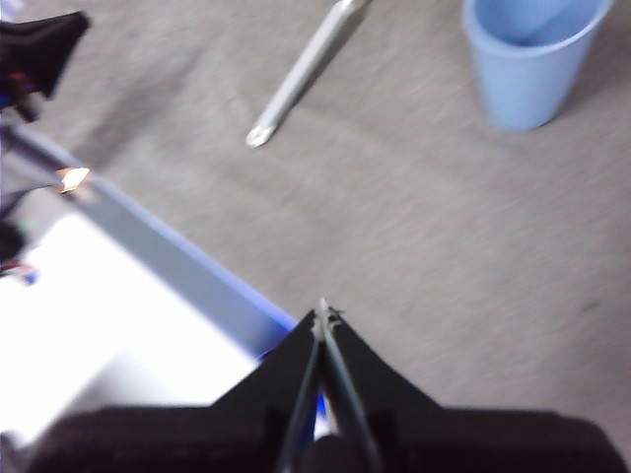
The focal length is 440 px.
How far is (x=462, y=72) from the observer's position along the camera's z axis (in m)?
0.403

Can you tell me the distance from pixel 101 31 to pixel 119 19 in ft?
0.101

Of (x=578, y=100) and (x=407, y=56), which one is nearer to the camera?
(x=578, y=100)

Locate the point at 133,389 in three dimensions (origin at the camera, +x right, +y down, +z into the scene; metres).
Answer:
(-0.170, 0.139, 0.401)

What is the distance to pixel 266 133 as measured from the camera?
1.474 feet

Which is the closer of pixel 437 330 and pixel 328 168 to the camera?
pixel 437 330

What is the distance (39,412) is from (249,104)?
0.365 m

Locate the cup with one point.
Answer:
[532, 59]

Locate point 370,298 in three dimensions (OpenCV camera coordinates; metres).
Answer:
(0.038, 0.051, 0.359)

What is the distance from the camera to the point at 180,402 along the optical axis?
385mm

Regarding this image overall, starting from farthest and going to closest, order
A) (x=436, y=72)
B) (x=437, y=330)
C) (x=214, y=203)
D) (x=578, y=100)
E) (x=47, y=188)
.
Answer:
(x=47, y=188) > (x=214, y=203) > (x=436, y=72) > (x=578, y=100) > (x=437, y=330)

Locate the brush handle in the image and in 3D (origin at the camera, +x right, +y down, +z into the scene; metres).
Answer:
[301, 75], at (-0.023, -0.164, 0.457)

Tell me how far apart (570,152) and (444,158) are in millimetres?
95

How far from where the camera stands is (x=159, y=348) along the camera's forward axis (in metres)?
0.408

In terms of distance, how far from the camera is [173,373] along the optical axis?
1.297ft

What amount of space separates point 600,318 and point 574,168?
0.377 feet

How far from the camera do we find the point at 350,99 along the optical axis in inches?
17.02

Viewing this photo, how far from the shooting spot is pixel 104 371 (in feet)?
1.365

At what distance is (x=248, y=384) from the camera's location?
86 mm
